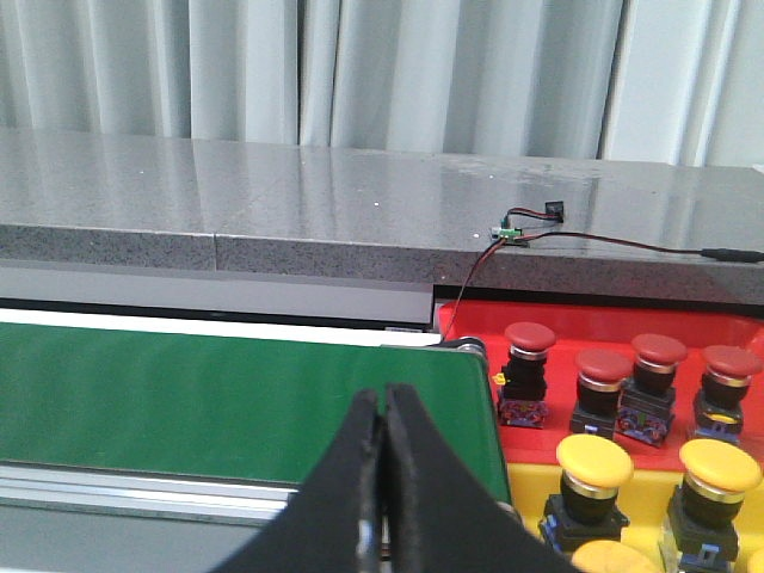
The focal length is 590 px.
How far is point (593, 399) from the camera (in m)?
0.404
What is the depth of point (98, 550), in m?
0.314
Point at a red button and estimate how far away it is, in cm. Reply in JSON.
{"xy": [531, 337], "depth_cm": 43.7}
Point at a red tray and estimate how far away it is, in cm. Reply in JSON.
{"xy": [581, 327], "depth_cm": 59.4}
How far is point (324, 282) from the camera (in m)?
0.600
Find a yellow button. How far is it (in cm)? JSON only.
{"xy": [595, 460], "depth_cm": 30.4}
